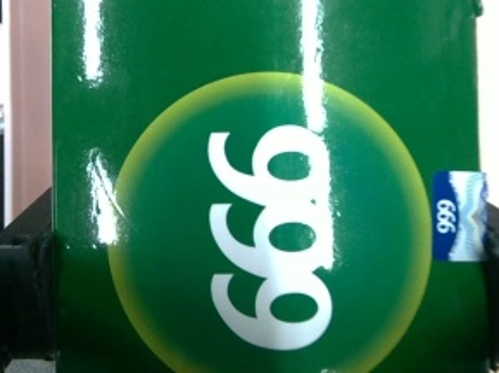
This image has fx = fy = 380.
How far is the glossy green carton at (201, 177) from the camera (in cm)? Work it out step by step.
Actual size ≈ 6.8 cm
Opposite edges: (55, 179), (436, 175)
Size in pixels = √((436 - 55)² + (179 - 175)²) = 381 px
Distance = focal length · actual size / size in pixels = 380 · 6.8 / 381 = 6.8 cm
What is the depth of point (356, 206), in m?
0.06
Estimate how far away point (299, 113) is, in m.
0.06
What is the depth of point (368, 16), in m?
0.06
